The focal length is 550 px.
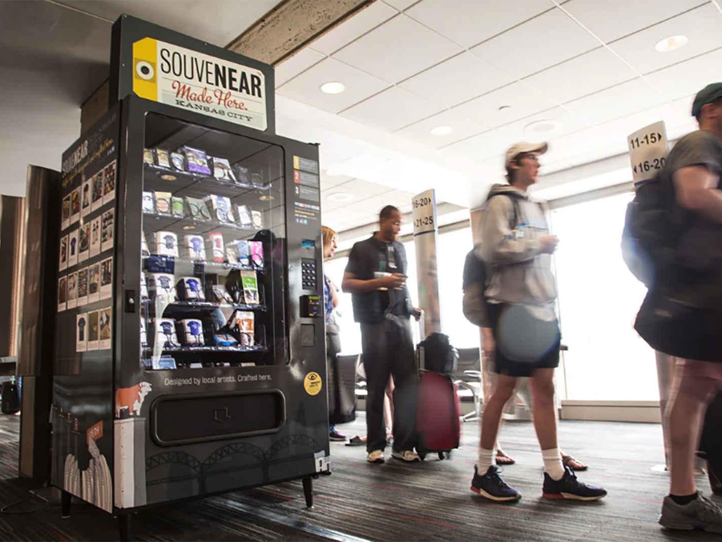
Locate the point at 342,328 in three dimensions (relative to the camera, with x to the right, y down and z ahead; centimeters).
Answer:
(-34, 106, 1022)

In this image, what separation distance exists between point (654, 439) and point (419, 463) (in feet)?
7.11

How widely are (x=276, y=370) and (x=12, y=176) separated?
19.5ft

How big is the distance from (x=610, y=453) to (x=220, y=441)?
8.90ft

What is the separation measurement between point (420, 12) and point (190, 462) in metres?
3.07

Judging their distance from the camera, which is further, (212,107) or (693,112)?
(212,107)

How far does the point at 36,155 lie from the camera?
233 inches

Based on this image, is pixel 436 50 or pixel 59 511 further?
pixel 436 50

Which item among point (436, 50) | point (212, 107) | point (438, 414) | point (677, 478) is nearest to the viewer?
point (677, 478)

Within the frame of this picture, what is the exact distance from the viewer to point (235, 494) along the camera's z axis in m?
2.74

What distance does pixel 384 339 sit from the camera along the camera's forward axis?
348cm

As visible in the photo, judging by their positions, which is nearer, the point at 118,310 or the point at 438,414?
the point at 118,310

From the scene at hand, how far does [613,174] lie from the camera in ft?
21.3

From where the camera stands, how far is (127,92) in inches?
103

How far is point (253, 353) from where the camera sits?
2698 millimetres

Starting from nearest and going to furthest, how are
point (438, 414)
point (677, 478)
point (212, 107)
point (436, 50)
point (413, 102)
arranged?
1. point (677, 478)
2. point (212, 107)
3. point (438, 414)
4. point (436, 50)
5. point (413, 102)

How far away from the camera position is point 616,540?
5.95 feet

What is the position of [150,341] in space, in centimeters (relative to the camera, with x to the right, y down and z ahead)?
(-89, 30, 233)

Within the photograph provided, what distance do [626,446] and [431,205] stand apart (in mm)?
2427

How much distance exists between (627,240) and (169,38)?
2.40 metres

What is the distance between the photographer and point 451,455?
3634 mm

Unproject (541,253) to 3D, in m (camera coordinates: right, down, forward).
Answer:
(0.74, -0.07, 2.29)

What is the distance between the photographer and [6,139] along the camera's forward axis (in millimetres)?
5494
